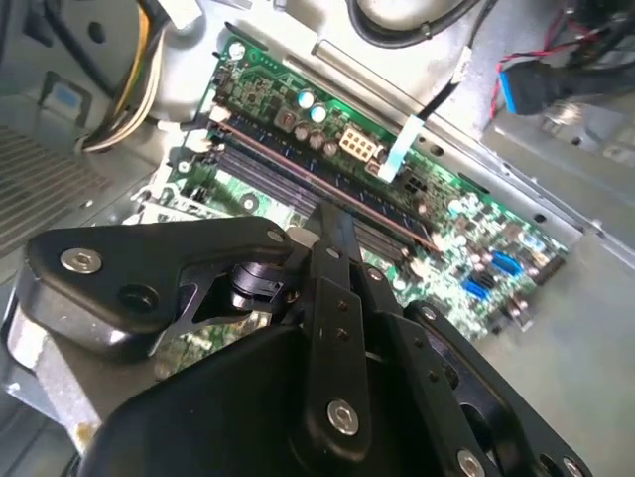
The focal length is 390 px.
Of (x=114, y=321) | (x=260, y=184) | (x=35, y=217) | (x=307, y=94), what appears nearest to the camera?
(x=114, y=321)

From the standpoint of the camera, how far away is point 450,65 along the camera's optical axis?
0.22 m

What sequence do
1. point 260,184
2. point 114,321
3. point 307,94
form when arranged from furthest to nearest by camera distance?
point 260,184, point 307,94, point 114,321

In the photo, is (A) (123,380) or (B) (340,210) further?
(B) (340,210)

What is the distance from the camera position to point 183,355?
0.997 ft

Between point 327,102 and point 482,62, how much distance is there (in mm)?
90

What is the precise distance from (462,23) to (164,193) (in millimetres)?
190

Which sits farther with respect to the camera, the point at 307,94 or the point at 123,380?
the point at 307,94

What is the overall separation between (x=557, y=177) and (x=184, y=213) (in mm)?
188

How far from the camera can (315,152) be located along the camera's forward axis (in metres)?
0.22

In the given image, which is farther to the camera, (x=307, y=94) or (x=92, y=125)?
(x=92, y=125)

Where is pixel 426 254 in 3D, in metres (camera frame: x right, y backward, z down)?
(0.067, -0.239, 0.010)

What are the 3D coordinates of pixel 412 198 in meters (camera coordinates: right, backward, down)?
(0.058, -0.240, -0.024)

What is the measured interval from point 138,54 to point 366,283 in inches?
7.09

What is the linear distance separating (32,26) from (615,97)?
0.926 ft

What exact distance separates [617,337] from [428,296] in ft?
0.35

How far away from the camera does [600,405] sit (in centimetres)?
19.8

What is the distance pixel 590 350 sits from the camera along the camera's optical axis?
0.706 feet

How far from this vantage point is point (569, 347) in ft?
0.75

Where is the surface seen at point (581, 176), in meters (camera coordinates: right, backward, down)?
(0.100, -0.146, -0.023)

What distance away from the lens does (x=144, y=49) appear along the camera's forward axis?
0.21m

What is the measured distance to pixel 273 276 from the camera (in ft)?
0.37

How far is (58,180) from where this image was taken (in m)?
0.18
